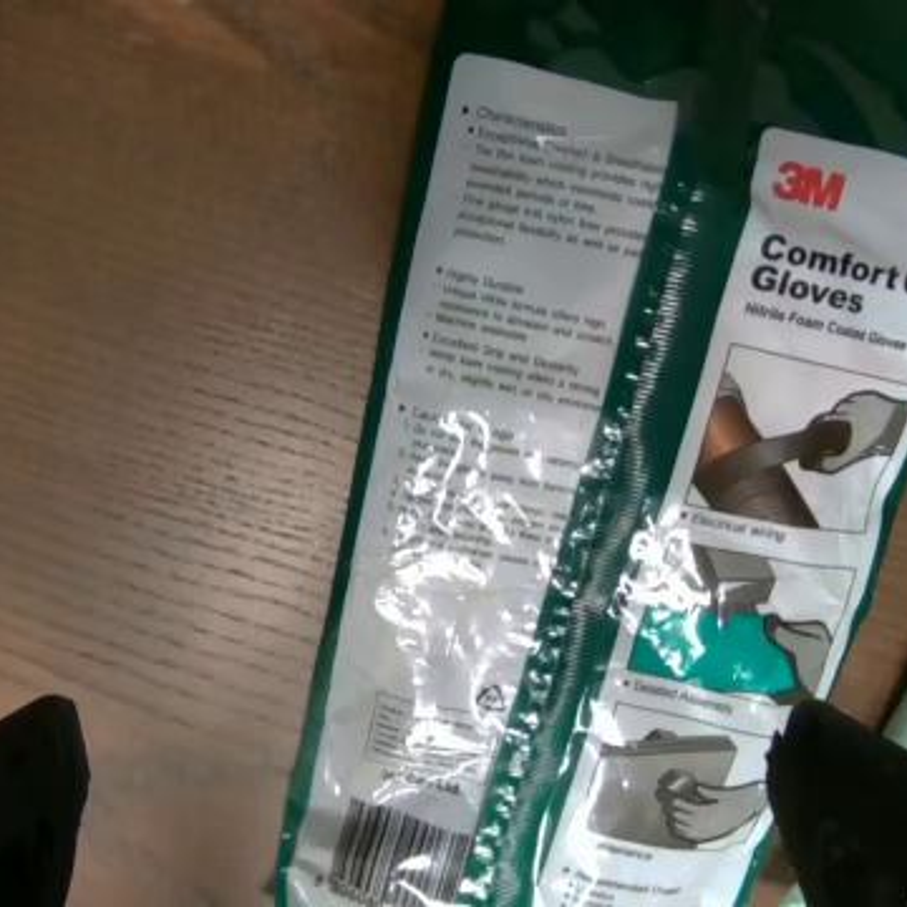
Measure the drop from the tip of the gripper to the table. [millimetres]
The drop is 123 mm.
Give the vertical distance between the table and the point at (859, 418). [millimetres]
It's 15 mm up.
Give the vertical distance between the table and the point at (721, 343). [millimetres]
Its height is 18 mm.
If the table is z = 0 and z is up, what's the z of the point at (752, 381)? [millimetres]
Its height is 18 mm.
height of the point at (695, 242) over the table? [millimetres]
Its height is 16 mm.
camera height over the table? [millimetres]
The camera is at 205 mm.
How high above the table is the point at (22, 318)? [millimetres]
It's 0 mm up.
